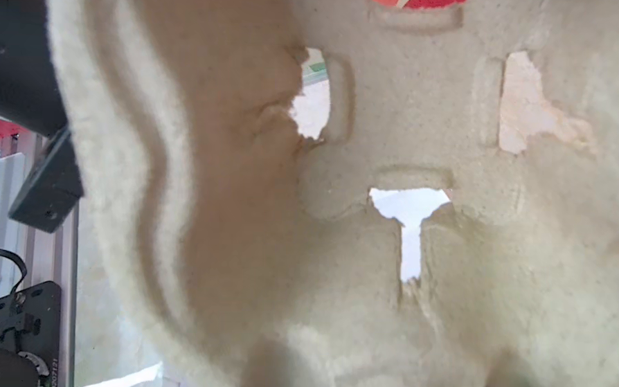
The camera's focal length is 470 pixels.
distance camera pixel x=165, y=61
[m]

0.075 m from the camera.

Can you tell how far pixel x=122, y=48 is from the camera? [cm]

It's 7.2 cm away.

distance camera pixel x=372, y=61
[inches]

About 4.0 in from the camera.

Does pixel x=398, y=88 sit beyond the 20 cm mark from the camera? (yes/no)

No.

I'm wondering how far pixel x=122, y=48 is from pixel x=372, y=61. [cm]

Looks like 5.0 cm.

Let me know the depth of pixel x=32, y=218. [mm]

Looks like 166 mm.

